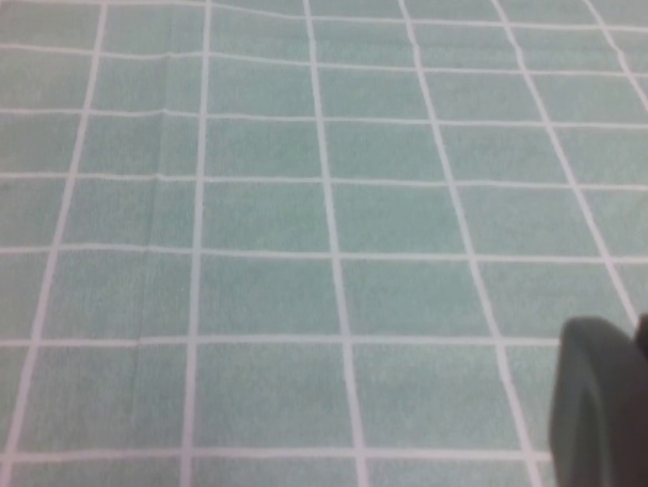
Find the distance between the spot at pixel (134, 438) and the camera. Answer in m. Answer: Roughly 0.282m.
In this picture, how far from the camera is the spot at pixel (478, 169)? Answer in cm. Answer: Roughly 41.8cm.
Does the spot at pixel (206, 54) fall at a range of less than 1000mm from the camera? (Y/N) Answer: Y.
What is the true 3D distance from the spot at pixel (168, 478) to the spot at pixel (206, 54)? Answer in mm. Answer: Roughly 266mm.
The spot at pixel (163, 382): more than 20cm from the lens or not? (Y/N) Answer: Y.
